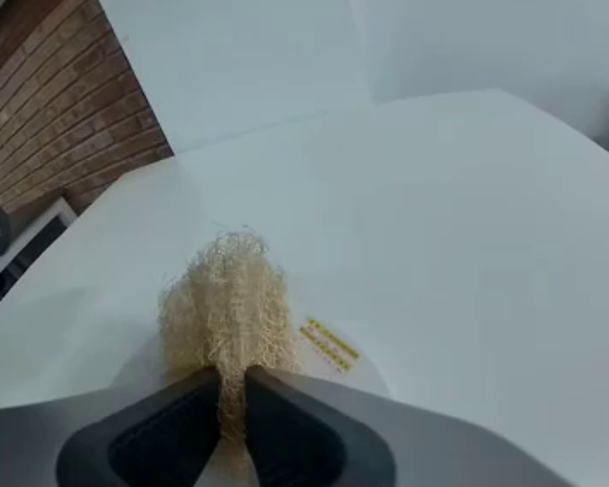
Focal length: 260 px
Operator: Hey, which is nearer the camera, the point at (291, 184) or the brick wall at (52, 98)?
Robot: The point at (291, 184).
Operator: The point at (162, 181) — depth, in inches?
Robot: Roughly 14.8 in.
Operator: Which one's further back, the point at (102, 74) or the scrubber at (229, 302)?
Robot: The point at (102, 74).
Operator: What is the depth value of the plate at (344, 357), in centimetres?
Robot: Roughly 11.6 cm.
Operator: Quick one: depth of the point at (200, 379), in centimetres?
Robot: Roughly 9.1 cm.
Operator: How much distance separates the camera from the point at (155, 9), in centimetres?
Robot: Roughly 29.4 cm.
